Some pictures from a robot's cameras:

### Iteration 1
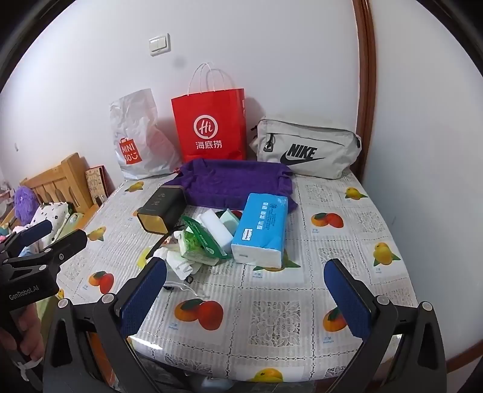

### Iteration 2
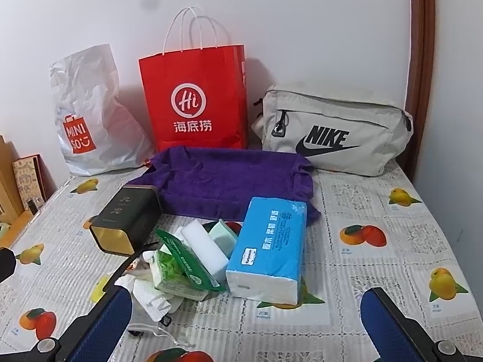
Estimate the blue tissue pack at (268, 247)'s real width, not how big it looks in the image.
about 3.5 in

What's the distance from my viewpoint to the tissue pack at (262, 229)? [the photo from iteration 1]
about 13.0 in

